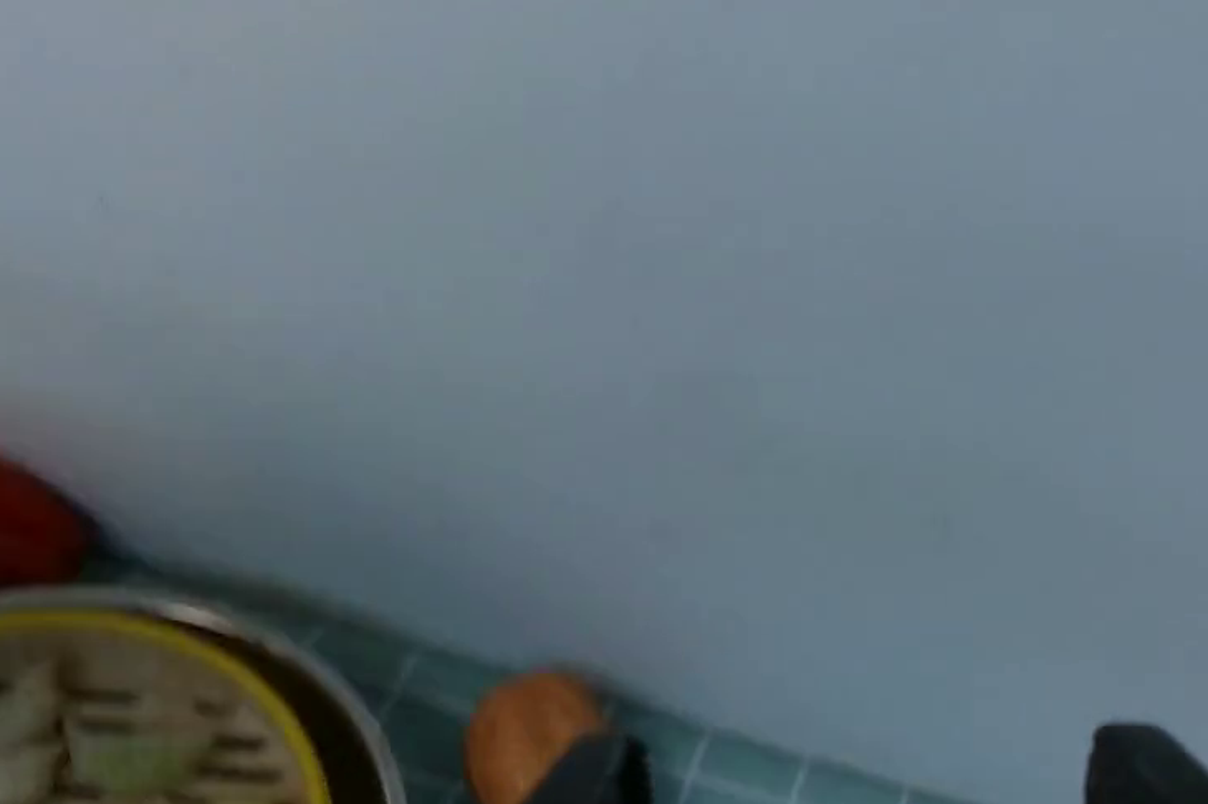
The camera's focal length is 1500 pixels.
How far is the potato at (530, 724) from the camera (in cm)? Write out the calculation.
Physical size ≈ 6.4 cm
Edge pixels: (469, 782), (583, 677)
Size in pixels = √((583 - 469)² + (782 - 677)²) = 155 px
Distance = focal length × physical size / size in pixels = 1500 × 6.4 / 155 = 61.9 cm
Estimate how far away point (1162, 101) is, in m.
0.402
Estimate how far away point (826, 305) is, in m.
0.494
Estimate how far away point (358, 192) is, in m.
0.511
